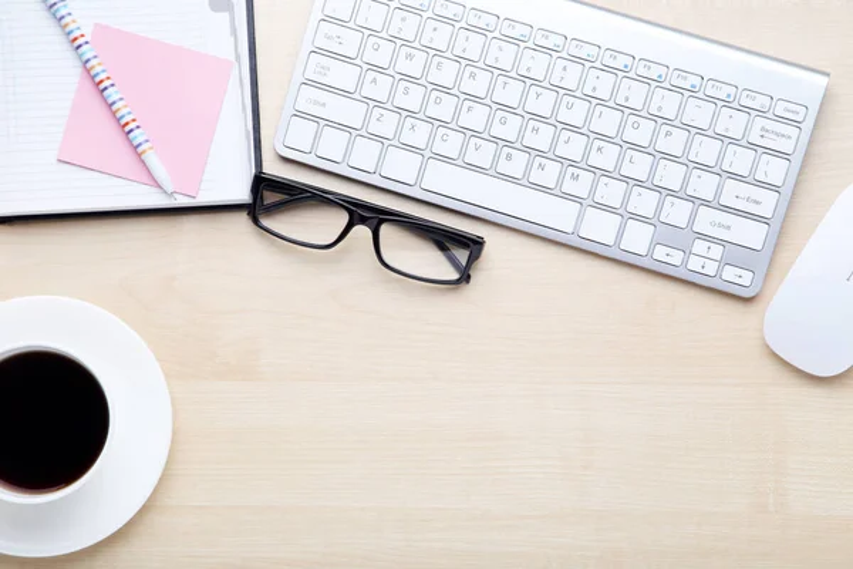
If you measured the longest edge of the black eyeglasses at (387, 231) and of the shift key at (731, 228), which would be greater?
A. the black eyeglasses
B. the shift key
A
Which would be longer on a tape measure, the eyeglass frame at (368, 222) or the enter key at (749, 198)?
A. the enter key
B. the eyeglass frame
B
In the real world, how long is the spacebar key at (501, 197)?
A. 192 millimeters
B. 89 millimeters
B
Compute the depth of the enter key at (749, 198) in camera coordinates.
A. 749 millimeters
B. 456 millimeters
A
